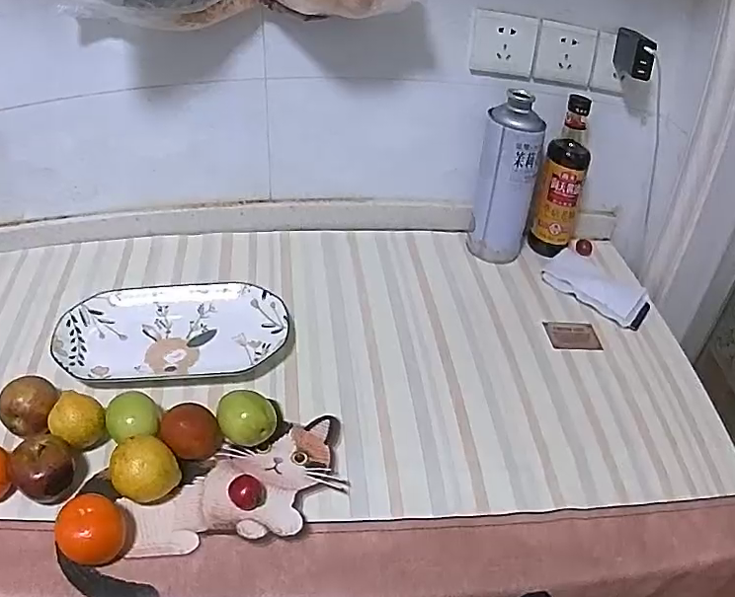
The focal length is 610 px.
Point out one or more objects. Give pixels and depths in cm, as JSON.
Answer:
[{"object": "small red fruit", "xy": [245, 489], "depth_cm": 52.0}, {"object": "folded cloth", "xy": [595, 290], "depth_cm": 82.1}, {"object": "sauce bottle", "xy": [558, 186], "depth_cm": 82.3}, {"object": "spray can", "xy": [506, 177], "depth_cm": 78.4}]

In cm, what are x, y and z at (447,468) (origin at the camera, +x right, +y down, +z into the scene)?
(8.1, 16.3, 58.3)

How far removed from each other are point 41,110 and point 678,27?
0.88 meters

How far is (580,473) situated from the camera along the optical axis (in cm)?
59.5

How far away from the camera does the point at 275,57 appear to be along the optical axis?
28.71 inches

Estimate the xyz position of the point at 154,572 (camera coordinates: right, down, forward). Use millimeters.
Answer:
(-178, 232, 460)

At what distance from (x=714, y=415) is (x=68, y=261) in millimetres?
899

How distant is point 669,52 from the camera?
30.21 inches

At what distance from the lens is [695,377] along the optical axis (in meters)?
0.73

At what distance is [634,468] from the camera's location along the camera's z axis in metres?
0.61

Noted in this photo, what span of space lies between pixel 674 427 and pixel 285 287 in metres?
0.51

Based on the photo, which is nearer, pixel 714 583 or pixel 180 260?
pixel 714 583

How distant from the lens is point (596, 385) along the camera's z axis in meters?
0.70

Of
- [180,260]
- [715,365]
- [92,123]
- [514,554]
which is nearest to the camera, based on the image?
[514,554]

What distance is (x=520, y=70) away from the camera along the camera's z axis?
0.78 metres

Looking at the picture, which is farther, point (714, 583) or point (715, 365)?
point (715, 365)

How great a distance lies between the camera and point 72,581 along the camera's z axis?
1.441 feet

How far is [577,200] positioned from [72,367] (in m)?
0.70
